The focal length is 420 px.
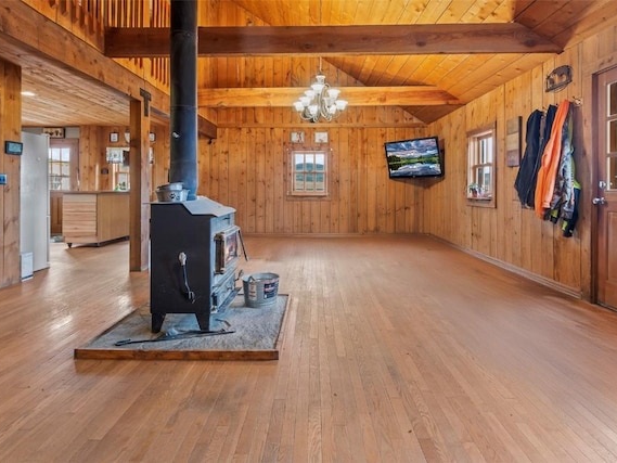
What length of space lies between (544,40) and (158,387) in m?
4.67

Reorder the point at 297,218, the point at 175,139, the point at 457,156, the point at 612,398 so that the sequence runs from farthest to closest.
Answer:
the point at 297,218 > the point at 457,156 > the point at 175,139 > the point at 612,398

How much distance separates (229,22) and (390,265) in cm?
624

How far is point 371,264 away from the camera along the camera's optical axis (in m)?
5.87

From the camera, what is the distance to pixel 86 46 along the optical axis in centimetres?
406

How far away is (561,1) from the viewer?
373cm

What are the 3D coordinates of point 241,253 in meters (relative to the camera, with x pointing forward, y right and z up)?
(6.79, -1.10, -0.35)

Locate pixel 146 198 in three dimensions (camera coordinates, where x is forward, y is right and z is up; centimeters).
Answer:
(537, -210, 42)

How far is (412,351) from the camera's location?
2668 millimetres

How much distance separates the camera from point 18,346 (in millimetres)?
2665

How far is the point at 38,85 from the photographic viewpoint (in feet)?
17.8

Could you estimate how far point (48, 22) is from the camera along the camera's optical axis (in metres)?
3.50

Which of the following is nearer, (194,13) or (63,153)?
(194,13)

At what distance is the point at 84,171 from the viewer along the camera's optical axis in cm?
957

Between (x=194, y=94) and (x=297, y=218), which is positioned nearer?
(x=194, y=94)

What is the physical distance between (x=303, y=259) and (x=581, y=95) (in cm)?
385

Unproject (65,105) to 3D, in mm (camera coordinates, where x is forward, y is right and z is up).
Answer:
(7134, -4213, 2180)

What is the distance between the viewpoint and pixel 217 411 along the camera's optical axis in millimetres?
1914

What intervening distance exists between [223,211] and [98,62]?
8.23 feet

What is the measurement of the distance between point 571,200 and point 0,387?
4.60 meters

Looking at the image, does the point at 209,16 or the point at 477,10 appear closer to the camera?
the point at 477,10

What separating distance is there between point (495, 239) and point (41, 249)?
607cm

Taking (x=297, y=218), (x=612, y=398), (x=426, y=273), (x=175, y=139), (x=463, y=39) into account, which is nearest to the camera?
(x=612, y=398)
